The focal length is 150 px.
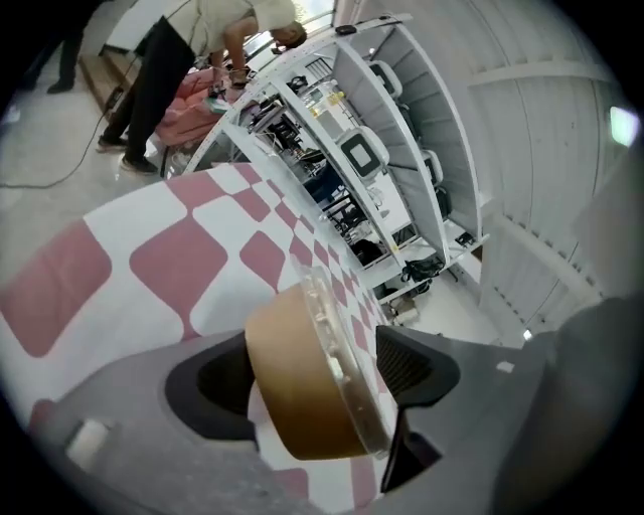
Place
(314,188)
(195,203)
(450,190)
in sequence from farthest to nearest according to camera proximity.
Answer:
(314,188) → (450,190) → (195,203)

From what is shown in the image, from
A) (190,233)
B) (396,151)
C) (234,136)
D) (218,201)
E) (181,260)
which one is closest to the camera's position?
(181,260)

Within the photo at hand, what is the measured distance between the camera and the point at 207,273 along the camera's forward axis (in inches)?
5.20

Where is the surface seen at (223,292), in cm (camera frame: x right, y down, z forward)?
(-9.9, 3.7, 13.7)

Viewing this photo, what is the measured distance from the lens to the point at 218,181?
0.716 feet

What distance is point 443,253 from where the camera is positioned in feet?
4.198

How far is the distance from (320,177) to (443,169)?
1.511m

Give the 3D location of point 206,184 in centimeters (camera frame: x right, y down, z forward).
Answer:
(-17.7, -11.0, 19.0)

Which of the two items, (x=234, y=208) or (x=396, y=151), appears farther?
(x=396, y=151)

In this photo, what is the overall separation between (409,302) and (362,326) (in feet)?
16.620

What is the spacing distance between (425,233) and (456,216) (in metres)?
0.458

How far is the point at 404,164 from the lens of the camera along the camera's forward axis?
1051 millimetres

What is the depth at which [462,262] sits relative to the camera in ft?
11.634

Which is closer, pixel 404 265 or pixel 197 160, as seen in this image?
pixel 197 160

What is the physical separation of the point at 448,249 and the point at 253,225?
1.648 meters

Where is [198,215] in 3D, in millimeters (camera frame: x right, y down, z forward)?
(-150, -49, 154)

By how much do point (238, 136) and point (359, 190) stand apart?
0.837 metres

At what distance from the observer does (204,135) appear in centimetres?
97.9

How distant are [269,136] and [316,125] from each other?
994mm

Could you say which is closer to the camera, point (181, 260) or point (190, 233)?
point (181, 260)

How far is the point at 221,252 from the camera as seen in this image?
0.160 meters

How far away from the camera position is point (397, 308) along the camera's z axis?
453.9 centimetres

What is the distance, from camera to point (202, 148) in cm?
72.3
